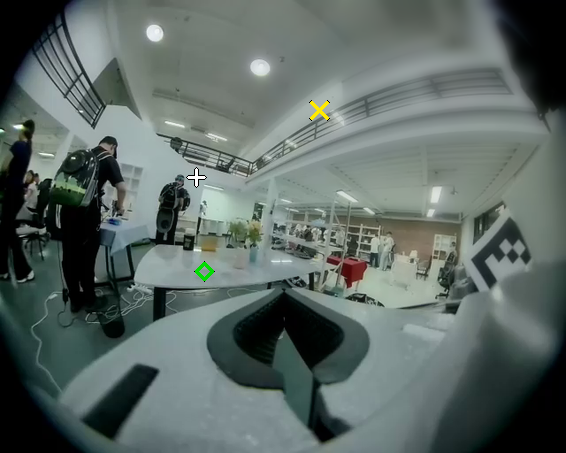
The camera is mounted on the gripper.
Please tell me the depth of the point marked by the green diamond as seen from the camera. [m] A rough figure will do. 0.6 m, roughly.
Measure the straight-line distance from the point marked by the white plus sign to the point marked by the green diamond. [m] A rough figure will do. My estimate is 3.9 m.
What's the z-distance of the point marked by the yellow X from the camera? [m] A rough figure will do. Close to 3.7 m.
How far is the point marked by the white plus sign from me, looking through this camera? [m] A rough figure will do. Close to 3.5 m.
